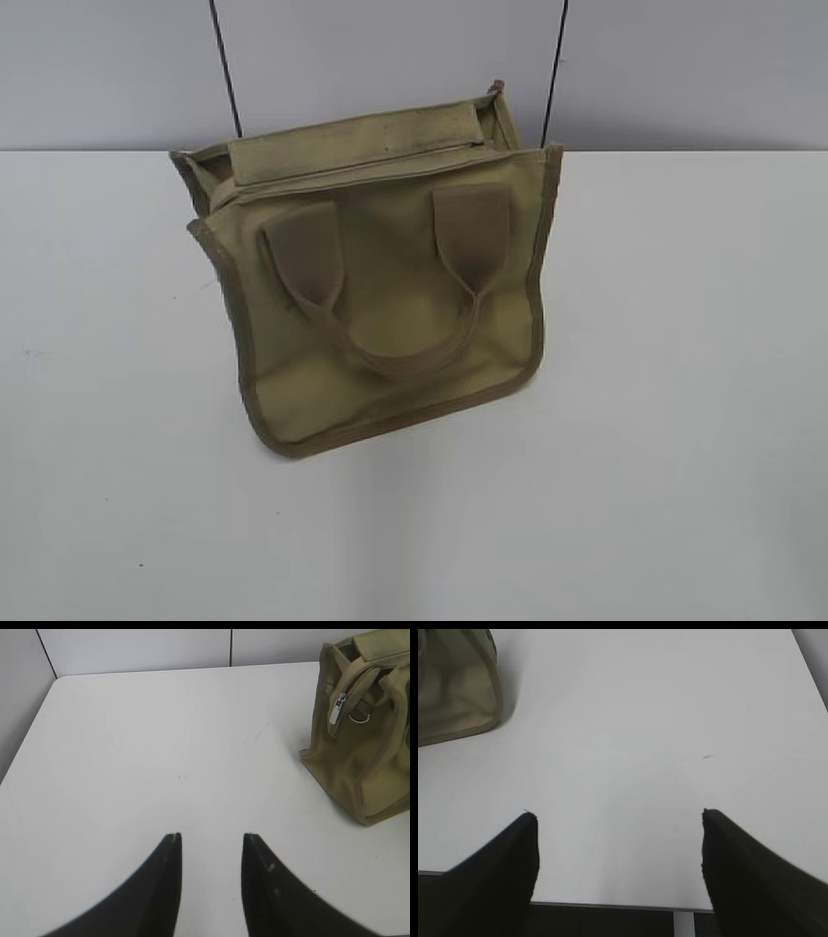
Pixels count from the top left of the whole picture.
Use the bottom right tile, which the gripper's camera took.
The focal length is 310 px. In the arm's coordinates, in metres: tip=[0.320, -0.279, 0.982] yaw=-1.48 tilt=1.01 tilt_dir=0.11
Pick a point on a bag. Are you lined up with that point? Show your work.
Bag: at (456, 683)
Spot straight below the gripper: (625, 925)
Gap right in the image ≈ -0.219 m
Gap up in the image ≈ 0.289 m
Image right, in the arm's axes = (cos(yaw), sin(yaw)) = (cos(-1.48), sin(-1.48)) = (0.091, -0.996)
Image up, in the arm's axes = (-sin(yaw), cos(yaw)) = (0.996, 0.091)
Move = gap right × image right + gap up × image up = -0.219 × (0.091, -0.996) + 0.289 × (0.996, 0.091) = (0.268, 0.244) m
New position = tip + move = (0.320, -0.279) + (0.268, 0.244) = (0.588, -0.035) m
Distance to move = √(0.268² + 0.244²) = 0.362 m
Lined up (within 0.02 m)? 0.362 ≥ 0.02, so no
